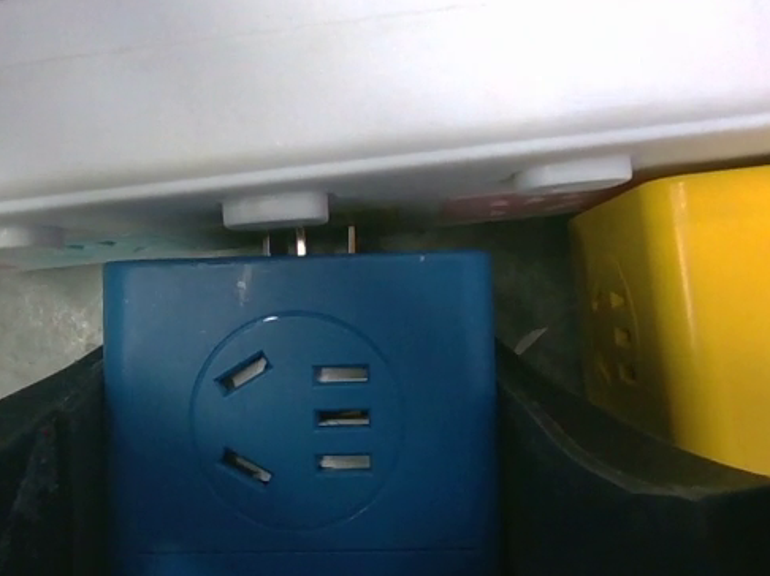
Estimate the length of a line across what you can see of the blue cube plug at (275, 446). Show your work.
Actual span ≈ 5.6 cm
Endpoints: (109, 450), (494, 441)
Span in the image = √((494 − 109)² + (450 − 441)²) = 385 px
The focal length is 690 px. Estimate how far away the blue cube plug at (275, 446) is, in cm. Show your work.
Depth = focal length × actual span / span in the image = 690 × 5.6 / 385 = 10.0 cm
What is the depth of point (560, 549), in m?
0.078
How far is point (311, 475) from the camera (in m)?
0.100
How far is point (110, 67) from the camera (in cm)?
8.6
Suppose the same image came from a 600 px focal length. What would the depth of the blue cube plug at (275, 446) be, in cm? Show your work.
Depth = focal length × actual span / span in the image = 600 × 5.6 / 385 = 8.7 cm
